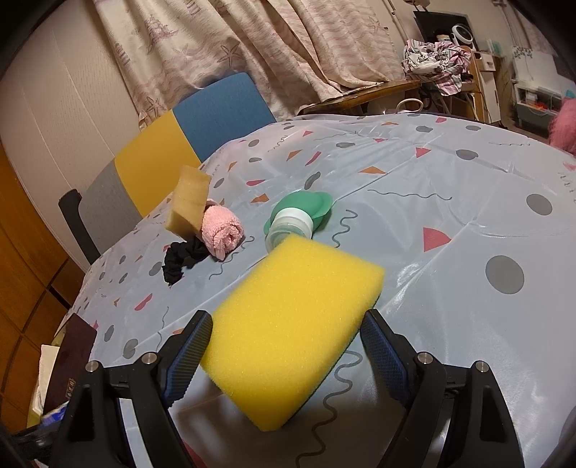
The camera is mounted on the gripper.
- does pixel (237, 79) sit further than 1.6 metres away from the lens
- no
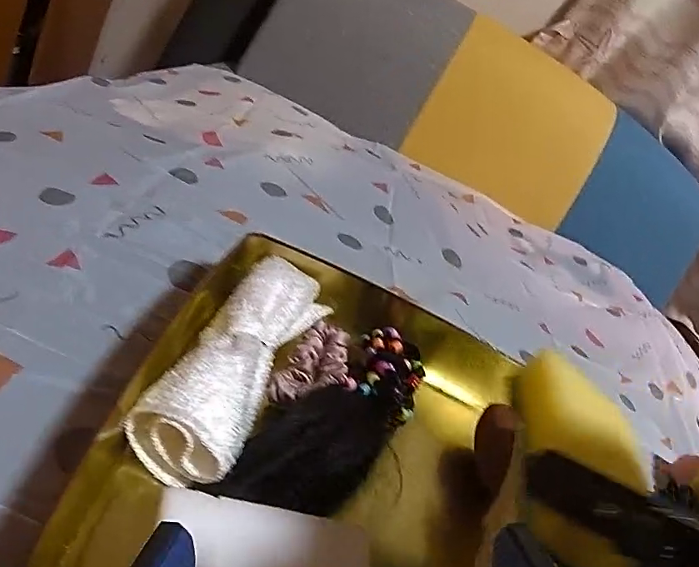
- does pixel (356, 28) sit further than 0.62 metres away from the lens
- yes
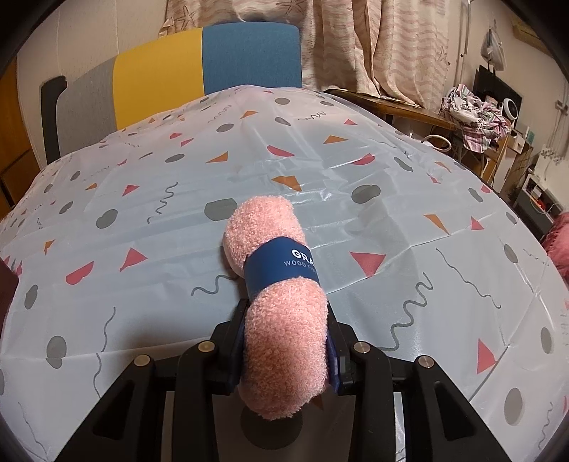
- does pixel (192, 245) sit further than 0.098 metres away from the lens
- yes
